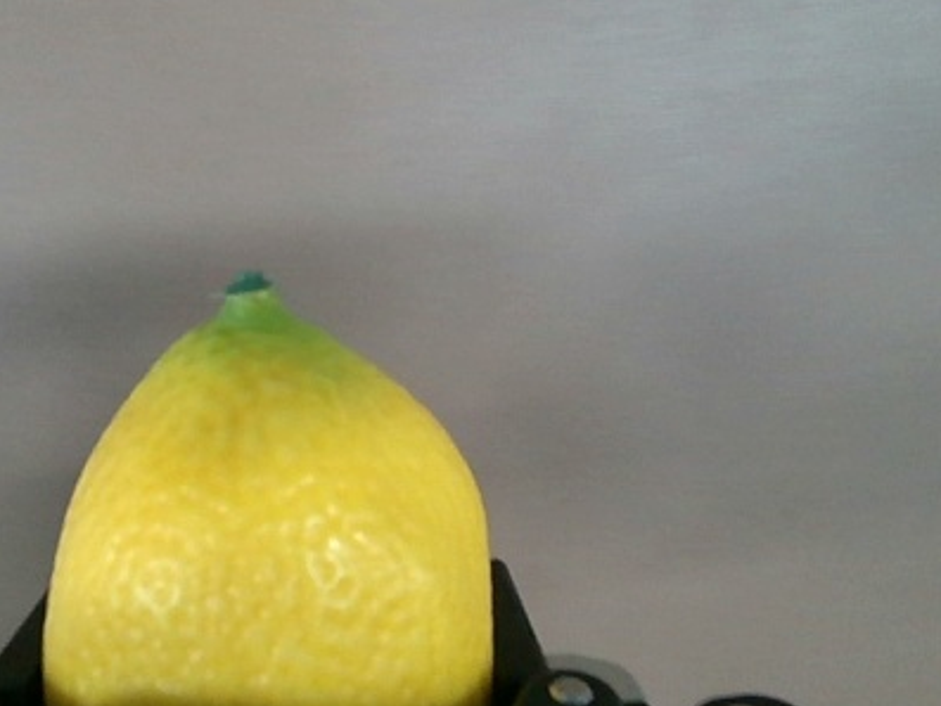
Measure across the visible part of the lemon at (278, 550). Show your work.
True size ≈ 5.6 cm
Opposite edges: (58, 550), (487, 550)
Size in pixels = 487 − 58 = 429 px
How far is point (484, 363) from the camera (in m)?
0.25
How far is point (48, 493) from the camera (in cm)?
26.3
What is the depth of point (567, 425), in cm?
24.8
